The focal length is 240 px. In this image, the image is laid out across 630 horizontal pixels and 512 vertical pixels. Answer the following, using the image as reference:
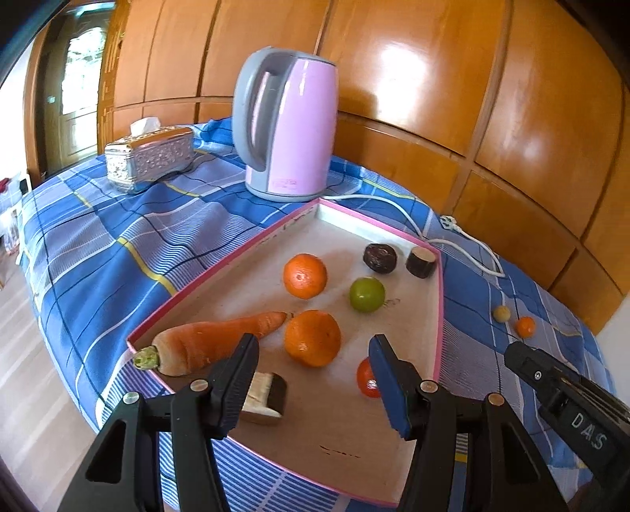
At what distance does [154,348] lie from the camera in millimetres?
108

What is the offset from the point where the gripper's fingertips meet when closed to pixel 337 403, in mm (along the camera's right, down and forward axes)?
(17, 53, 17)

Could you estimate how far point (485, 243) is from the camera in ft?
1.506

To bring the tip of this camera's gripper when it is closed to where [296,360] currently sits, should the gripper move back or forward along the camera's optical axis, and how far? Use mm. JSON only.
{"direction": "forward", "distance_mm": 23}

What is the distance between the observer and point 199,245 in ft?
0.778

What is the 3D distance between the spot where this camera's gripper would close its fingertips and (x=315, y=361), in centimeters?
3.0

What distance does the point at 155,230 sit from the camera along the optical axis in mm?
251

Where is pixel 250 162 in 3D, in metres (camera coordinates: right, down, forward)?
(-0.089, -0.158, 0.309)

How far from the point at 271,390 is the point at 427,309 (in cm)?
18.6

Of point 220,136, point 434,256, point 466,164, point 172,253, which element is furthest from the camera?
point 220,136

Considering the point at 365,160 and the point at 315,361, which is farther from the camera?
the point at 365,160

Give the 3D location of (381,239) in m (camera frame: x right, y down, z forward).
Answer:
(0.094, -0.048, 0.321)

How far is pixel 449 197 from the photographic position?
45.3 centimetres

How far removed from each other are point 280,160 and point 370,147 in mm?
252

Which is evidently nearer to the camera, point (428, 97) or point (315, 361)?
point (315, 361)

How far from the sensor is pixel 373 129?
0.444 m

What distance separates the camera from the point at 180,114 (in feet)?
1.950

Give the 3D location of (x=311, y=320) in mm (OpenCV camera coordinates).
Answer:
(-1, 30, 157)

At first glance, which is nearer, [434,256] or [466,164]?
[434,256]

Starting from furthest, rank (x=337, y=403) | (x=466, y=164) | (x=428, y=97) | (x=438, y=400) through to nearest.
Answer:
1. (x=466, y=164)
2. (x=428, y=97)
3. (x=337, y=403)
4. (x=438, y=400)

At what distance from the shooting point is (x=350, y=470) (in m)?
0.111

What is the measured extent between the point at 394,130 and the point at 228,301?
47.1 centimetres

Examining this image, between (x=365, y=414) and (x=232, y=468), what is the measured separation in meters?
0.094

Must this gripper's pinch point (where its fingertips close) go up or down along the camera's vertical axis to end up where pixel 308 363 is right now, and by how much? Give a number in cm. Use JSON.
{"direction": "down", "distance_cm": 2.4}

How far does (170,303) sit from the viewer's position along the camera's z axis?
0.482ft

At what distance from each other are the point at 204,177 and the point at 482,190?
57.6 cm

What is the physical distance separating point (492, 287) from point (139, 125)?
0.704m
